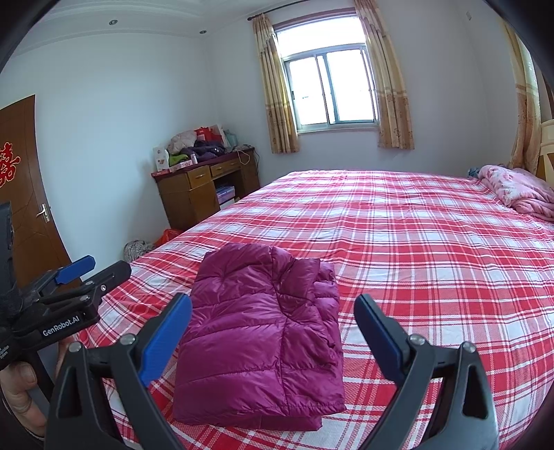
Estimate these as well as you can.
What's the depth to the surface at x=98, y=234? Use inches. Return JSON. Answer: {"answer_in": 59.2}
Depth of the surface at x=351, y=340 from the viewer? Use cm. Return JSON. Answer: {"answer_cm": 28.5}
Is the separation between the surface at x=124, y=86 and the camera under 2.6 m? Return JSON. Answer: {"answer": true}
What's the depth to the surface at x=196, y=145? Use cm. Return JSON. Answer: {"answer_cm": 210.2}
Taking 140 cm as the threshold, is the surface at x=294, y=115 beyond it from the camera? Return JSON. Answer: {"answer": true}
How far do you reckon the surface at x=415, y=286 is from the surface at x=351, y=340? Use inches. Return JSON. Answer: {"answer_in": 7.3}
